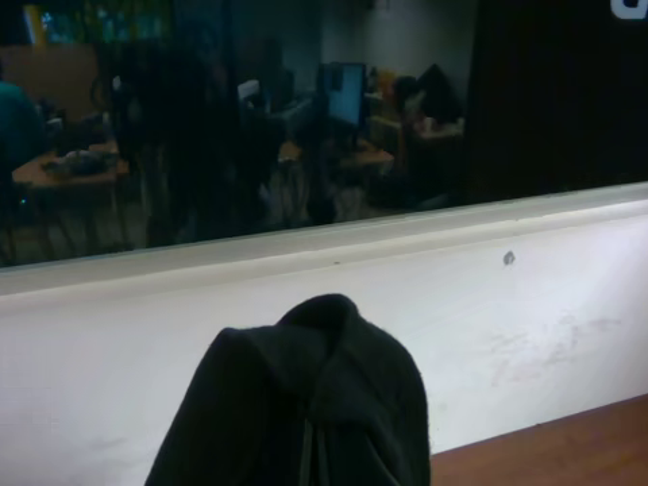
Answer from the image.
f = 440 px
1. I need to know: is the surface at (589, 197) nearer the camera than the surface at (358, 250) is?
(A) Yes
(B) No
B
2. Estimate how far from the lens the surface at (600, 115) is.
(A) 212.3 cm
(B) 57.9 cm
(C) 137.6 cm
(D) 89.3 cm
B
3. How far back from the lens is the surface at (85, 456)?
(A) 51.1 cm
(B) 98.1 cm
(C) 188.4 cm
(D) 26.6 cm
A
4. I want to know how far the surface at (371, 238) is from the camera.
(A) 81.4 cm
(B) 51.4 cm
B
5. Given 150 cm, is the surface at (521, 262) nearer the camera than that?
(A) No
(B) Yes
B
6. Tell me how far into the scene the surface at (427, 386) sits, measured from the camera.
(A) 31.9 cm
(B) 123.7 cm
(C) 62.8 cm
C
